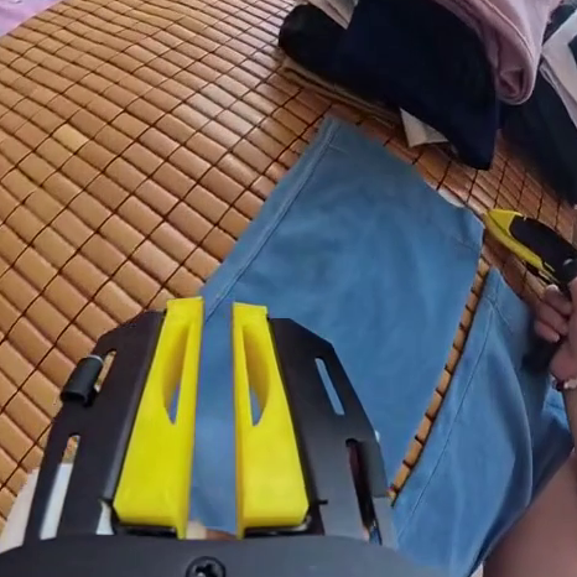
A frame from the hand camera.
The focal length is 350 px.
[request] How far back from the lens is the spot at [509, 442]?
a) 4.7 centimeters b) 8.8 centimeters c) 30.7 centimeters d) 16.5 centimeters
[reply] c)
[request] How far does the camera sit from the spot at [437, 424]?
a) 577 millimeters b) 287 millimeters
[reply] b)
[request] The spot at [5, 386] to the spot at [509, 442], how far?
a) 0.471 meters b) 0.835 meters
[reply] a)
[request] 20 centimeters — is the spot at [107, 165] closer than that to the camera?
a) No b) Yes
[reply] a)
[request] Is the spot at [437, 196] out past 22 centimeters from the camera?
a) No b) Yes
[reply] b)
